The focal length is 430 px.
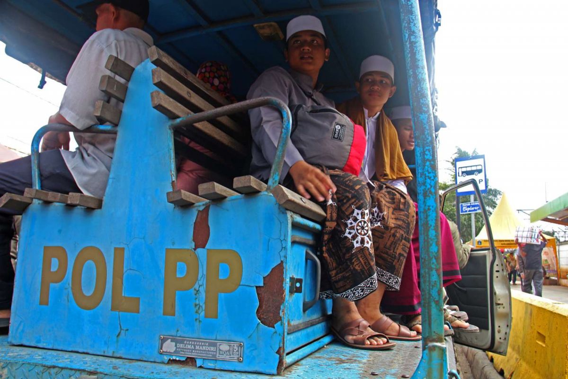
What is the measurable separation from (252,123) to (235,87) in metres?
1.35

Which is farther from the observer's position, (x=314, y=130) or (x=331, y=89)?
(x=331, y=89)

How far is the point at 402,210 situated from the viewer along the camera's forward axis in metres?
2.31

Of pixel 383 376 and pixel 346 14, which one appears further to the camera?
pixel 346 14

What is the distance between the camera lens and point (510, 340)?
4230 mm

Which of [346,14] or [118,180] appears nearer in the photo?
[118,180]

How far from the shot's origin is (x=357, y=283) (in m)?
1.79

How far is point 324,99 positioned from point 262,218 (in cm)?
131

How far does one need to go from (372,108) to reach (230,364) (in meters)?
1.90

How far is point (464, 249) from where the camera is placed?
11.2 ft

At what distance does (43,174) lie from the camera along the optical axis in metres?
1.97

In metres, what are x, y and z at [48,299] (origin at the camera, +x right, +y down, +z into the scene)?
(-0.97, 0.45, 1.77)

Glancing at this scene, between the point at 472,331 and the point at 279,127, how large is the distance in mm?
2071

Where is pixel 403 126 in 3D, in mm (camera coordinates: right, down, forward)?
(879, -463, 3152)

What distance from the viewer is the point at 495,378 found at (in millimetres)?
4027

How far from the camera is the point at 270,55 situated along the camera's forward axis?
2.86m

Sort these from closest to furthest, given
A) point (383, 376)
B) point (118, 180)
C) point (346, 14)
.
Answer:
point (383, 376), point (118, 180), point (346, 14)

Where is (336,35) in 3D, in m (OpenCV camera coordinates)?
(0.32, -0.95, 2.64)

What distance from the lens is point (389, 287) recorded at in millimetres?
2121

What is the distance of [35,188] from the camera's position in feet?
6.17

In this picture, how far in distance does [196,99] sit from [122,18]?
824 millimetres

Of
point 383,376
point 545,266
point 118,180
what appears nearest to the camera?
point 383,376

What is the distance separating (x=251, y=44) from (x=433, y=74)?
114 centimetres
